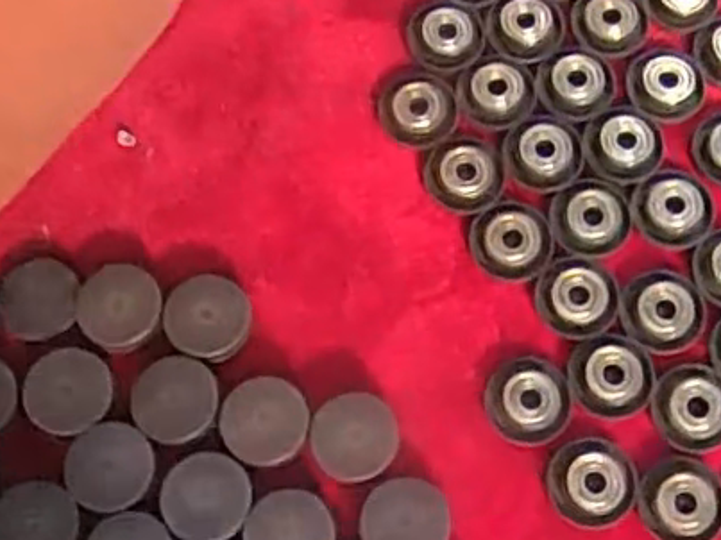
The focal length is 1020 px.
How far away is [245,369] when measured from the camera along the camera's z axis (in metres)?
0.40

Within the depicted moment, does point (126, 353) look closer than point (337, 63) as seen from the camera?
Yes

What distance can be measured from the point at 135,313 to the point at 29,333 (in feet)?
0.14

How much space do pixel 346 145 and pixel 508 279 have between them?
9.1 centimetres

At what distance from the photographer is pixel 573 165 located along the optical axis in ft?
1.37

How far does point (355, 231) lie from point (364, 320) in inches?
1.53

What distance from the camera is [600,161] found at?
0.42m

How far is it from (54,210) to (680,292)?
25.6cm

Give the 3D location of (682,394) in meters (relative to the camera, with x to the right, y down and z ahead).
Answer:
(0.123, 0.047, 0.385)

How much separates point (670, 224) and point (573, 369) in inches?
2.87

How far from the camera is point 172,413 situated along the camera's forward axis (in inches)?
15.31

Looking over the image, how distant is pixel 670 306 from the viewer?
397 mm

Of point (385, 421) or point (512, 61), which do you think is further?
point (512, 61)

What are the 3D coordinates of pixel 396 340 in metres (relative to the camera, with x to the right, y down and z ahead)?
(0.014, 0.028, 0.404)

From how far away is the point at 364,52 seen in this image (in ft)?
1.46

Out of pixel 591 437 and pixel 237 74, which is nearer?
pixel 591 437

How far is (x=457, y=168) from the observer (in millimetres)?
418

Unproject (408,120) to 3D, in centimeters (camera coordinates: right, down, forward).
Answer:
(2.0, -6.3, 42.7)

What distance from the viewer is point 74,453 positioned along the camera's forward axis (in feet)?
1.27

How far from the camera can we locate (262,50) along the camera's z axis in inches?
17.76

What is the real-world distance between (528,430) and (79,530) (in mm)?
171
